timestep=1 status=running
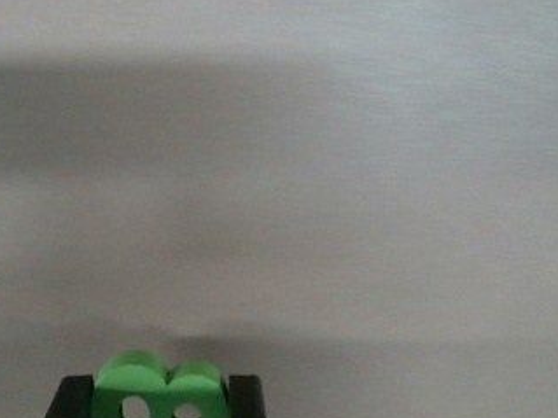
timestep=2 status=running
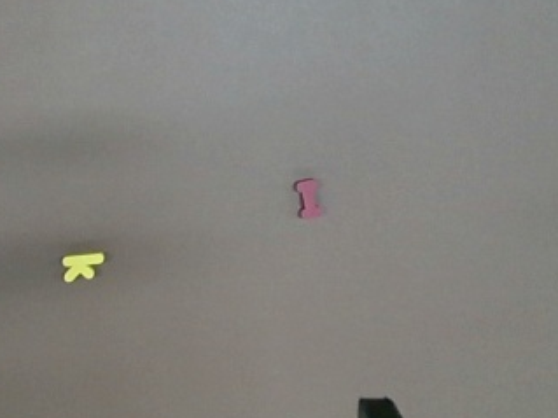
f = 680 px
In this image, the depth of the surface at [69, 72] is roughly 51.9 cm.
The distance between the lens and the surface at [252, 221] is 57.1 cm.
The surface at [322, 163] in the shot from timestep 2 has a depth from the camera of 56.9 cm.
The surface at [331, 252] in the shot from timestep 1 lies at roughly 17.9 cm from the camera.
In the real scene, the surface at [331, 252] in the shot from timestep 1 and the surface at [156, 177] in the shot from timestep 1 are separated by 4.9 cm, point to point.
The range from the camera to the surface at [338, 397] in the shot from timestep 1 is 18.7 cm.
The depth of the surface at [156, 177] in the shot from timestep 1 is 17.1 cm.
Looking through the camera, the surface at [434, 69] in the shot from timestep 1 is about 17.2 cm away.
